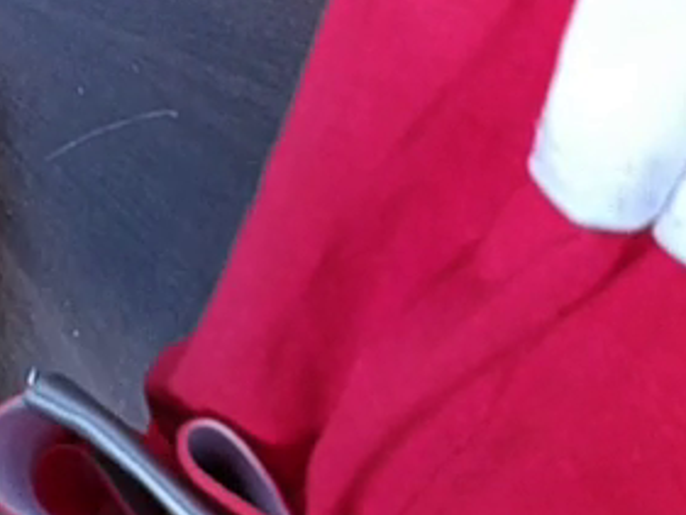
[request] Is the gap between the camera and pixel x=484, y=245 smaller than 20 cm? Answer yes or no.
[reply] yes
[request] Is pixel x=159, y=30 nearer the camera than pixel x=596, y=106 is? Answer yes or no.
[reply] no
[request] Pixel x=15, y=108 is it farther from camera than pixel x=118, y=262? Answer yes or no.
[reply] yes
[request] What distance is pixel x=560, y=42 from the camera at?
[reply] about 7.7 cm
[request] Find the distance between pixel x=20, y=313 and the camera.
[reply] about 19.9 cm
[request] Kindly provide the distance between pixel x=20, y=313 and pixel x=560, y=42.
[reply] about 16.3 cm
